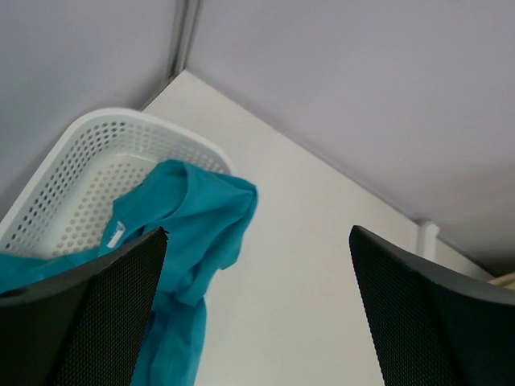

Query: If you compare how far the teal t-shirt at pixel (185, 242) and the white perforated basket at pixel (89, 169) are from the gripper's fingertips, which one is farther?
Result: The white perforated basket
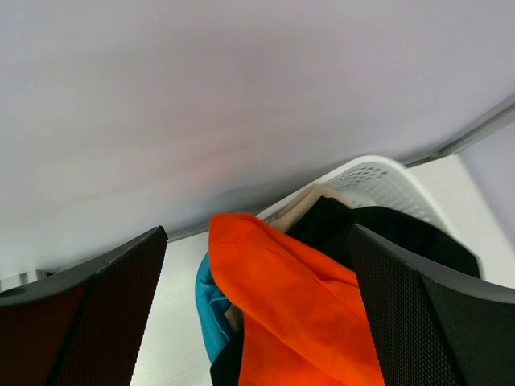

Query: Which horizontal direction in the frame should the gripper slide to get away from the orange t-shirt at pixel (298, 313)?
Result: Left
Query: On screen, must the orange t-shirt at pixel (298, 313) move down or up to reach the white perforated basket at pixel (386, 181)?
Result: Up
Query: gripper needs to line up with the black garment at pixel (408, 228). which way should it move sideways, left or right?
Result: Right
